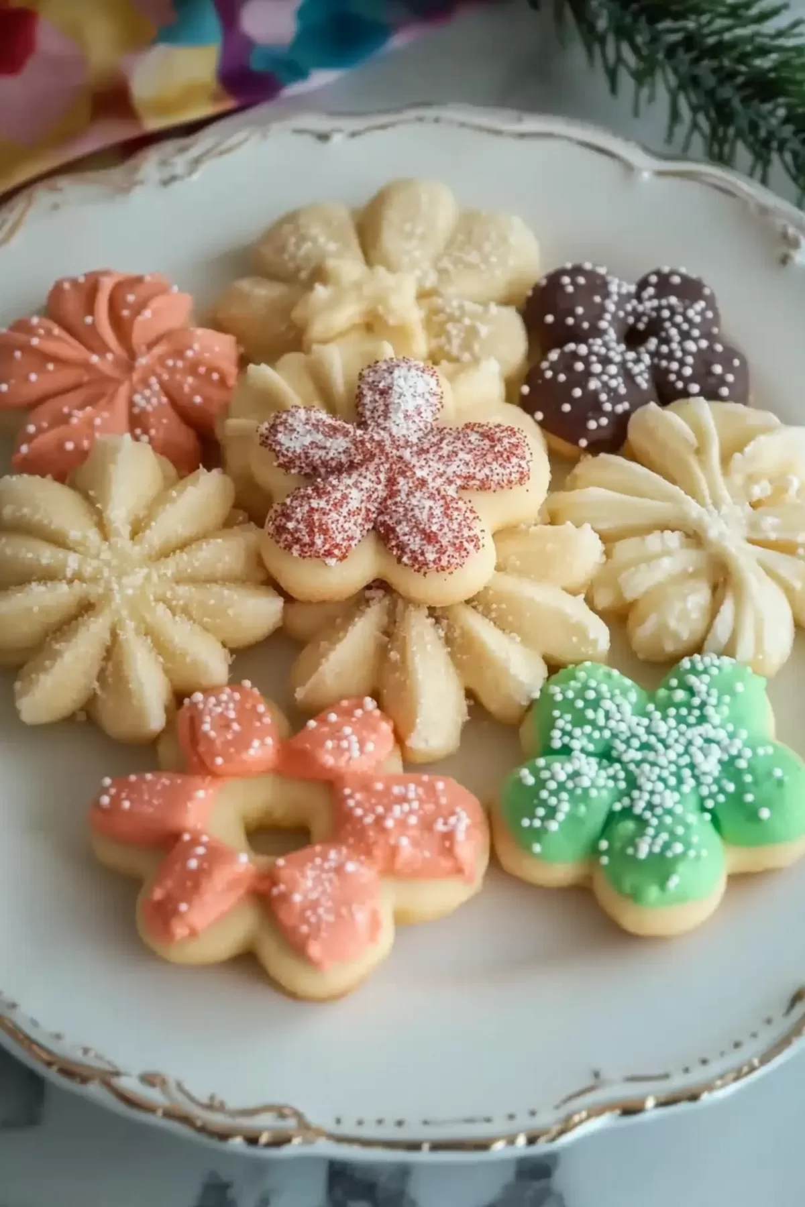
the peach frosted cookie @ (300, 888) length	0.061 metres
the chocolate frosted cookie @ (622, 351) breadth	0.035 metres
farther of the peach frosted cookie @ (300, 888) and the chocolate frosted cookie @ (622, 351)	the chocolate frosted cookie
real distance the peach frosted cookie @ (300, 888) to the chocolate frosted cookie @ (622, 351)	0.118 metres
